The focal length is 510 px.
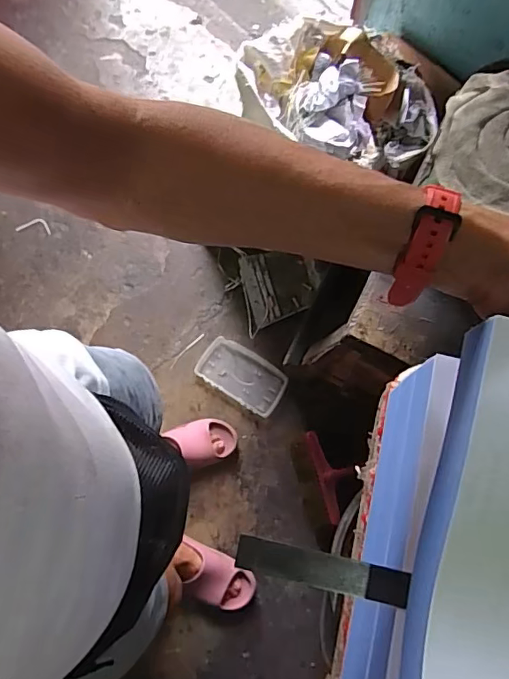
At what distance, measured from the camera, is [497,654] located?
273mm

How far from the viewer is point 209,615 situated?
4.357 feet

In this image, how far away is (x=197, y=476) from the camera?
1.41 m

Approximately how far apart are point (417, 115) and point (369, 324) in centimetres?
51.7

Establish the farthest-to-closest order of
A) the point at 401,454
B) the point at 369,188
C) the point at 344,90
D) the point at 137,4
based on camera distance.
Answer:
1. the point at 137,4
2. the point at 344,90
3. the point at 401,454
4. the point at 369,188

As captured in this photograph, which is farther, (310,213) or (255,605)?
(255,605)

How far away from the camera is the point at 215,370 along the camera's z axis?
1484 mm

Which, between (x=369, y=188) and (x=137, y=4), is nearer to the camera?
(x=369, y=188)

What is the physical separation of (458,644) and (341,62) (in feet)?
3.26

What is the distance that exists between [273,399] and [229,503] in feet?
1.00

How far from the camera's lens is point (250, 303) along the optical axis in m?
1.54

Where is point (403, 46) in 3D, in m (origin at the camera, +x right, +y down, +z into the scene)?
(0.306, -0.601, 1.047)

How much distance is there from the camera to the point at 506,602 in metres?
0.28

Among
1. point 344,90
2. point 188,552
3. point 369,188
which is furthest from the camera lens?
point 188,552

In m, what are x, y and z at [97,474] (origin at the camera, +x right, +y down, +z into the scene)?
(-0.111, 0.096, 0.362)

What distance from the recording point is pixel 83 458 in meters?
0.35

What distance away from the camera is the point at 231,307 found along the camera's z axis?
1546mm

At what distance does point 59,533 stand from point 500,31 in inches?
43.05

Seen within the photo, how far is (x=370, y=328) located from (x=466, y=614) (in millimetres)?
523

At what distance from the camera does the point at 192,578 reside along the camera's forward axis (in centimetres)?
124.2

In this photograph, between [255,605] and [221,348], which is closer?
[255,605]

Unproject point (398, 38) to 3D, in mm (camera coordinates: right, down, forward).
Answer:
(299, -624, 1060)

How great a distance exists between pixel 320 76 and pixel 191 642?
135.4 cm
